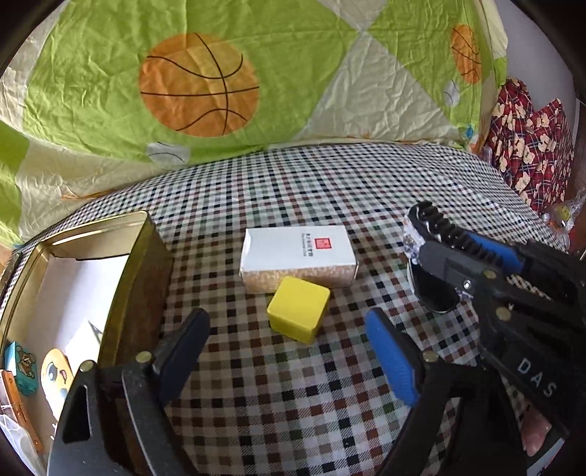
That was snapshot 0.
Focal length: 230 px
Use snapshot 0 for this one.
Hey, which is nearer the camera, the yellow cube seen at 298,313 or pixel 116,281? yellow cube seen at 298,313
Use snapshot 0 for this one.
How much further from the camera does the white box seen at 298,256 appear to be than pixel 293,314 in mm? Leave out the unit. 27
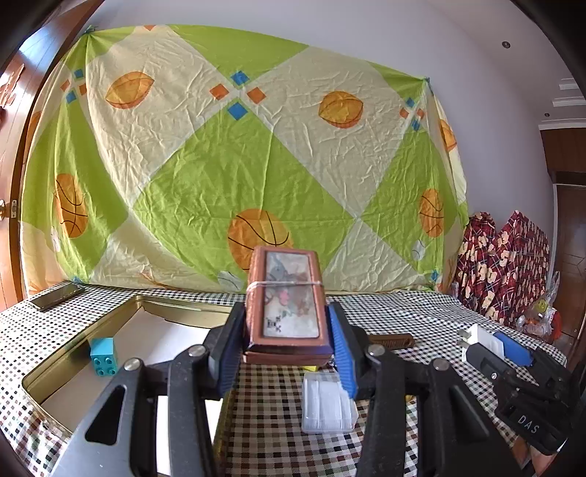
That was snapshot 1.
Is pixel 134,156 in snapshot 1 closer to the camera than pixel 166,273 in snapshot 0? no
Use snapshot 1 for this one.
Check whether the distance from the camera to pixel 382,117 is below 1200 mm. yes
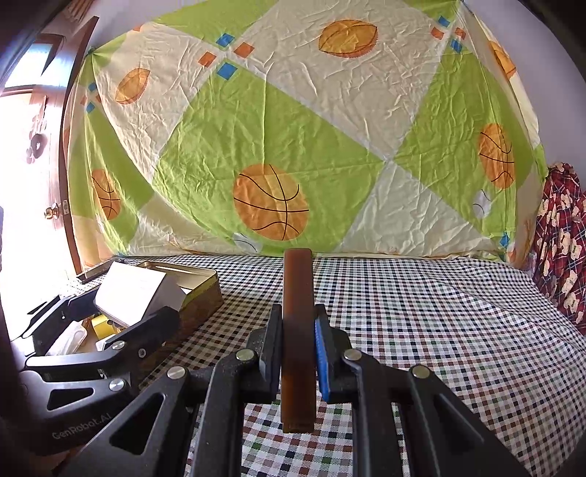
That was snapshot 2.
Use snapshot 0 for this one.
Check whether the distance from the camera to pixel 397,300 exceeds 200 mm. no
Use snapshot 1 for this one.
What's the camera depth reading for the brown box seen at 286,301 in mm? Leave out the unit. 112
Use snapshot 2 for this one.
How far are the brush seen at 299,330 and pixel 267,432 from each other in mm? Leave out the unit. 115
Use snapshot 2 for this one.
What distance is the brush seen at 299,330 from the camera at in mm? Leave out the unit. 100
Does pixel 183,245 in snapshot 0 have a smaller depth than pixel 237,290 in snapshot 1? yes
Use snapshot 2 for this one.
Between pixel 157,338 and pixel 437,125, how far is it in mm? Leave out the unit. 538
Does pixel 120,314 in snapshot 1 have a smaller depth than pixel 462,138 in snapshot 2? yes
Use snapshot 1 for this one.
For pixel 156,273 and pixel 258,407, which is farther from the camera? pixel 156,273
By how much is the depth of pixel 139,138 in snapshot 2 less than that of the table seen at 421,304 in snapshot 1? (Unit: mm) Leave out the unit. 103
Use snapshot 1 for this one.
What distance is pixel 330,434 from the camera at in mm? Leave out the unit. 158
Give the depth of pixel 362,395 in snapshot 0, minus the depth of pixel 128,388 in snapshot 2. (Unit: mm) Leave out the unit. 48
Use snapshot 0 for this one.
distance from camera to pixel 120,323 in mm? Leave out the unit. 89
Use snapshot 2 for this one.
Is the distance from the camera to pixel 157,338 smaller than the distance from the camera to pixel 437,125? yes
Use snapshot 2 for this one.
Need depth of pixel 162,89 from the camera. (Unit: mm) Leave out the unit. 362
